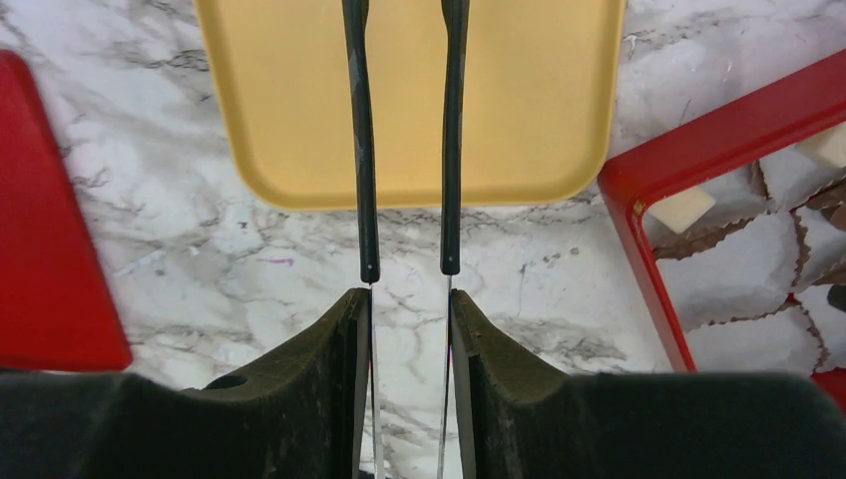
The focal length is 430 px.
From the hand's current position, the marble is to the left.
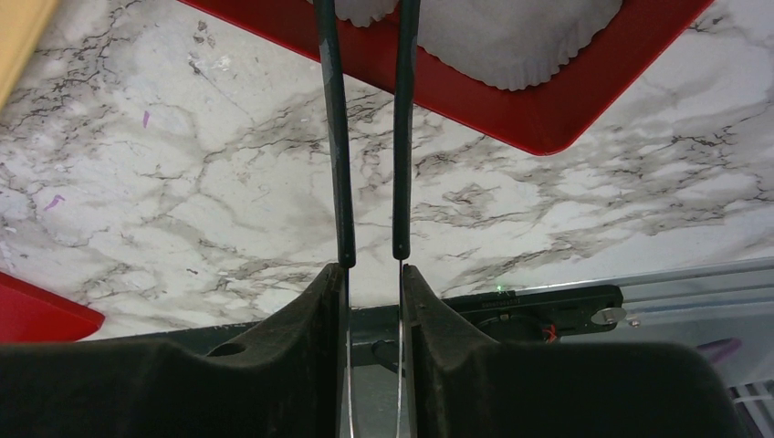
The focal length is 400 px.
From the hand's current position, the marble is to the left.
